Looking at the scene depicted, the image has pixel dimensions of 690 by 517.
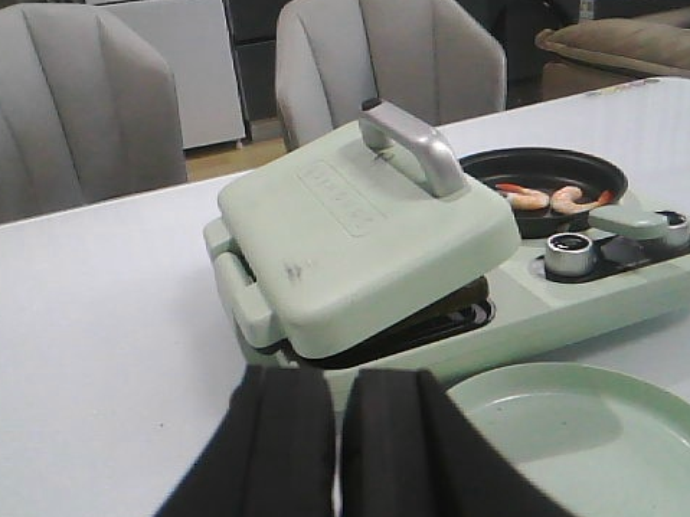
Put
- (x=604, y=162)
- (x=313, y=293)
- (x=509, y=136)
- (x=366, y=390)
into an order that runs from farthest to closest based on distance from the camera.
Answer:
(x=509, y=136) → (x=604, y=162) → (x=313, y=293) → (x=366, y=390)

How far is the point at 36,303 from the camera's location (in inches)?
26.66

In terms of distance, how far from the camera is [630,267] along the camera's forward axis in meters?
0.506

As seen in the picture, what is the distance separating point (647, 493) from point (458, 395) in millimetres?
121

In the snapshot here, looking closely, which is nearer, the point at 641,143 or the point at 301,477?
the point at 301,477

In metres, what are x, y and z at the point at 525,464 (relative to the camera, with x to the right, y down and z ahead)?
(0.107, 0.123, 0.424)

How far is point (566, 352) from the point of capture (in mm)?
523

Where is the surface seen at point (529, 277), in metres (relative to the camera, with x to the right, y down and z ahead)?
(0.133, 0.013, 0.509)

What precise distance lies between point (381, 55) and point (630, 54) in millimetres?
649

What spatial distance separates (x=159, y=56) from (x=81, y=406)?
127.8 centimetres

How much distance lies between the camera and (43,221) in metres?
0.858

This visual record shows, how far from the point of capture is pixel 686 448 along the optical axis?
0.417m

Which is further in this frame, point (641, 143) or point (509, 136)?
point (509, 136)

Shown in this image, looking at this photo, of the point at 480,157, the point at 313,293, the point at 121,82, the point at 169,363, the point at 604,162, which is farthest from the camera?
the point at 121,82

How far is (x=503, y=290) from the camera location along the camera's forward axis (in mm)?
498

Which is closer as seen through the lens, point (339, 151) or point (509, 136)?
point (339, 151)

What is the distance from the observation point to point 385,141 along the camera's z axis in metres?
0.554

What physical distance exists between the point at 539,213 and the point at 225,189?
272 millimetres

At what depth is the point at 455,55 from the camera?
1.426m

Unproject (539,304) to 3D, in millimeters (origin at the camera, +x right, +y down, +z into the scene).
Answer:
(131, 31, 477)

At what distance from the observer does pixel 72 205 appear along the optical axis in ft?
5.588

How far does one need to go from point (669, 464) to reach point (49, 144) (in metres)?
1.546

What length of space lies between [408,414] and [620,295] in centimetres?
42.5
